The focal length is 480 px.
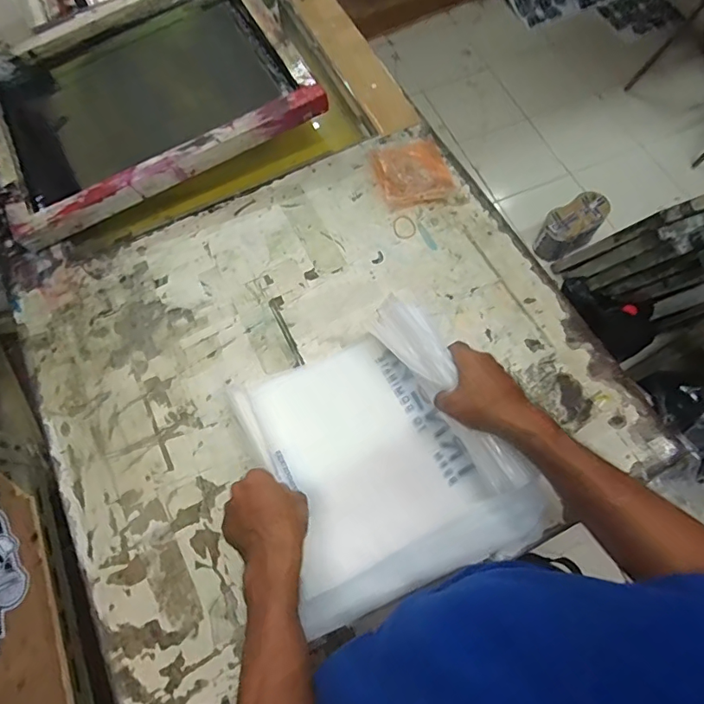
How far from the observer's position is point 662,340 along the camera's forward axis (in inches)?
49.83

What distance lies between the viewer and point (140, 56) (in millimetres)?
838

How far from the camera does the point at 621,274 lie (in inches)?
50.76

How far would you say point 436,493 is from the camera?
58.3 cm

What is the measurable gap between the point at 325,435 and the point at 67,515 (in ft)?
1.083

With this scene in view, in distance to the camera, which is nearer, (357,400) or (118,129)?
(357,400)

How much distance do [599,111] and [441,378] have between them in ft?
5.638

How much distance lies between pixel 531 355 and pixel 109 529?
22.70 inches

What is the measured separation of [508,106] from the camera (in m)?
1.795

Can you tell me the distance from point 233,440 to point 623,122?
184.0 cm

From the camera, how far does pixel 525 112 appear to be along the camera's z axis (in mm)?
1788

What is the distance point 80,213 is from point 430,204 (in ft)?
1.699

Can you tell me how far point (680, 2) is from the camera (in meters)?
1.878

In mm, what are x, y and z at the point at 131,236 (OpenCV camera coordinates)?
(-338, -177, 738)

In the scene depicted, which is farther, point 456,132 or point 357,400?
point 456,132

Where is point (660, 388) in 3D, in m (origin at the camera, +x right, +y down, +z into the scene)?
(0.817, 0.097, 1.275)

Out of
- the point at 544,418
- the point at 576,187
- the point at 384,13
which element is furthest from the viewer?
the point at 384,13

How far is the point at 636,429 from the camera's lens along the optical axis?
1.973ft

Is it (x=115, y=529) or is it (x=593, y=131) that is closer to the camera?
(x=115, y=529)

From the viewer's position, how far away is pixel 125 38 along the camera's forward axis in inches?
33.32

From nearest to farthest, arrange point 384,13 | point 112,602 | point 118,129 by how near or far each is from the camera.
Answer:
point 112,602 < point 118,129 < point 384,13

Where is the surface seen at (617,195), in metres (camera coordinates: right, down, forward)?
(0.883, -0.520, 1.602)

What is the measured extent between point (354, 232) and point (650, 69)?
5.610 feet
